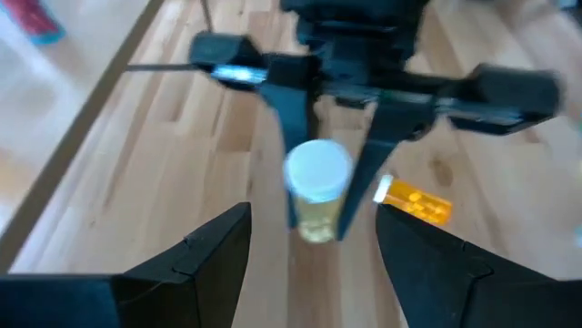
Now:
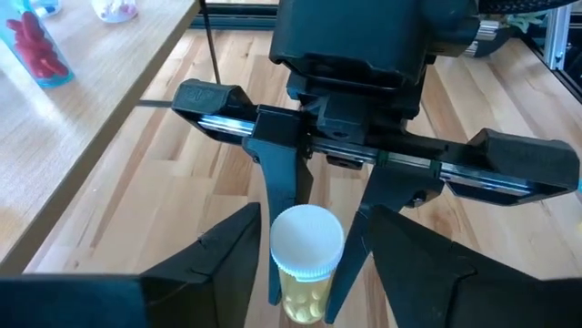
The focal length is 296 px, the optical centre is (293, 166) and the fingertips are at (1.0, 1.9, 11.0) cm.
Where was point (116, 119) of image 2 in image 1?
[112, 75]
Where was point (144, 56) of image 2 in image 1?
[134, 9]
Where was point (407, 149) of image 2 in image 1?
[407, 87]
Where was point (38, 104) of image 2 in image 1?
[33, 61]
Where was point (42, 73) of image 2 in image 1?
[33, 29]
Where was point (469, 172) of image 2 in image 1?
[464, 105]
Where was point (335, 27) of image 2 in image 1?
out of view
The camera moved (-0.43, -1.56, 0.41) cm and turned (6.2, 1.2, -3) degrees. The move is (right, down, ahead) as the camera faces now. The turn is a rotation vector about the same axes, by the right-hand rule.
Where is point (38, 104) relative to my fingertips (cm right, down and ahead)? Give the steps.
Match in image 1: (33, 61)
Lens distortion: small
Without the rotation = (33, 61) rotated by (-6.2, -1.2, 3) degrees = (36, 81)
Disparity in y = 81 - 104 = -23 px
Pixels from centre = 81 - 166 = -85 px
Depth = (focal length × move down - pixels from centre × move ahead) / disparity = (296 × (-1.56) - (-85) × 0.41) / (-23) = (-461.76 - (-34.85)) / (-23) = -426.91 / (-23) = 18.6 cm
Right of the camera ≈ -16.3 cm
Down from the camera ≈ -4.0 cm
Offset = (right, down, depth) - fingertips = (-16.3, -4.0, 18.6) - (1.0, 1.9, 11.0) = (-17.3, -5.9, 7.6) cm
If I closed now, would that point be between the fingertips? no
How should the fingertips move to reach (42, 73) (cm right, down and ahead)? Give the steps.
Match in image 1: (33, 29)
Lens distortion: small
Without the rotation = (33, 29) rotated by (-6.2, -1.2, 3) degrees = (41, 51)
Disparity in y = 51 - 73 = -22 px
Pixels from centre = 51 - 166 = -115 px
Depth = (focal length × move down - pixels from centre × move ahead) / disparity = (296 × (-1.56) - (-115) × 0.41) / (-22) = (-461.76 - (-47.15)) / (-22) = -414.61 / (-22) = 18.8 cm
Right of the camera ≈ -16.2 cm
Down from the camera ≈ -6.0 cm
Offset = (right, down, depth) - fingertips = (-16.2, -6.0, 18.8) - (1.0, 1.9, 11.0) = (-17.2, -7.9, 7.8) cm
If I closed now, would that point be between the fingertips? no
